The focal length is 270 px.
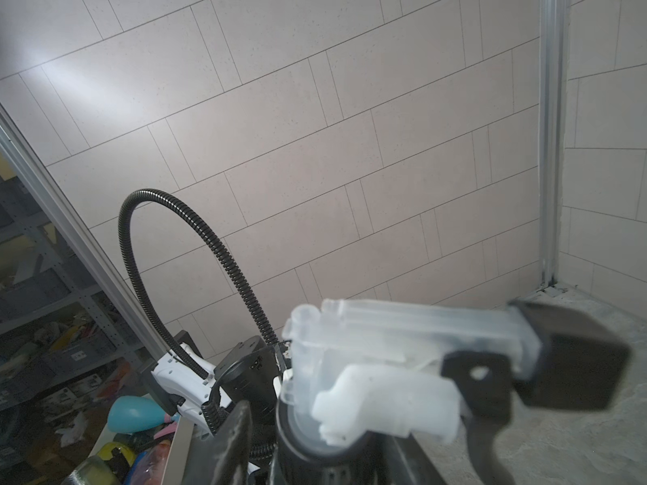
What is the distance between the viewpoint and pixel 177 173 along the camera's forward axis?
549 mm

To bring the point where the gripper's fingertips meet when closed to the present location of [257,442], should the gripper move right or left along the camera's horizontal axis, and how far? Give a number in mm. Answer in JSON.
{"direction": "left", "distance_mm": 56}

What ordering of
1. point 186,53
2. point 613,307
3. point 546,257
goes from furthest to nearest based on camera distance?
point 546,257, point 613,307, point 186,53

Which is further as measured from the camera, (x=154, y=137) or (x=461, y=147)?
(x=461, y=147)

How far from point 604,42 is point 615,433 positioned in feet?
2.032

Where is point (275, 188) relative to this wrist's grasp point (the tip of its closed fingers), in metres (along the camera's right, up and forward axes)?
(-0.104, 0.163, 0.501)

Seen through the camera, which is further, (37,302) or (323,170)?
(37,302)

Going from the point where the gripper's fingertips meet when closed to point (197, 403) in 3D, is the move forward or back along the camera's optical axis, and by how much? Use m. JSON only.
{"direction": "forward", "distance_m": 0.273}

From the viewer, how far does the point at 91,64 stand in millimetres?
472

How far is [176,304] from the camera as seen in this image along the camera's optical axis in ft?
2.067

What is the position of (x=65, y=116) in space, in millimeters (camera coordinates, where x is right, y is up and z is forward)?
(-471, 213, 486)

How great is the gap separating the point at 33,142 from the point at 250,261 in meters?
0.447

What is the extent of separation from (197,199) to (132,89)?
0.209m

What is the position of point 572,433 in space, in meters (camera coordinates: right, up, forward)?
(0.418, -0.300, 0.460)

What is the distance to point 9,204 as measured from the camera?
141.2 centimetres

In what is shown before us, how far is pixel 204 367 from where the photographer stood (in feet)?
1.263

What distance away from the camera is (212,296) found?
640mm

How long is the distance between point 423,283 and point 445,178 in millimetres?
255

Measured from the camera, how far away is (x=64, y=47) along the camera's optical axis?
18.09 inches

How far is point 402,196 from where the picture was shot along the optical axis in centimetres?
65.3

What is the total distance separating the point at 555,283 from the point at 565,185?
0.262m

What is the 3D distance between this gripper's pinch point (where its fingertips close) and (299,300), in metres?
0.602

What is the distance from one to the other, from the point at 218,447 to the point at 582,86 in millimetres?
810

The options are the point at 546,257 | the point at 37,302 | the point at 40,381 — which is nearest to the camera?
the point at 546,257

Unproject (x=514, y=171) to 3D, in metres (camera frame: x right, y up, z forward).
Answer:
(0.456, 0.157, 0.682)

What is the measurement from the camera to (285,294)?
2.206 feet

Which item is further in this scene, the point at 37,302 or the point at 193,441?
the point at 37,302
